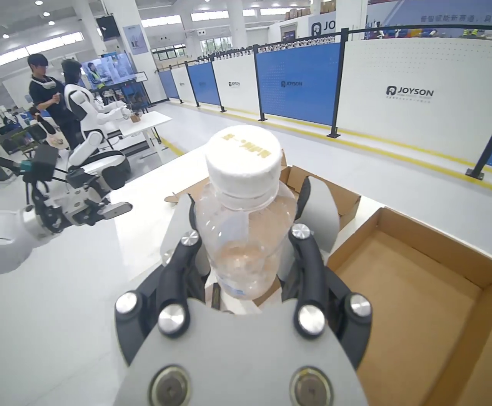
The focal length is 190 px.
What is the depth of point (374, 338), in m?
0.268
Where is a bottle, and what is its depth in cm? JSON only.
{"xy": [245, 210], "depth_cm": 9.2}
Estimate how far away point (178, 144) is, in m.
3.316
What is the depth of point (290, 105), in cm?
288.5
